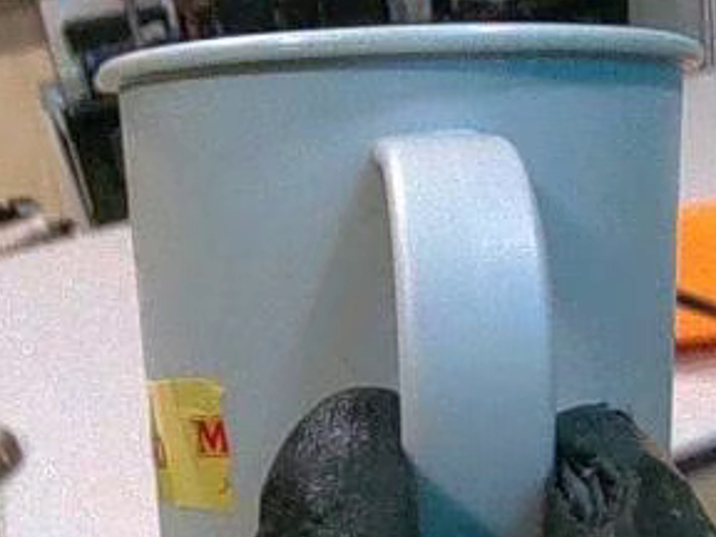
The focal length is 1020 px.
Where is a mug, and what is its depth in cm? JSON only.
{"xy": [418, 210], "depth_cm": 8.6}
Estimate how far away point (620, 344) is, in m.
0.12
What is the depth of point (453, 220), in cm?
8.6
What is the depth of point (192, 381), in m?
0.12
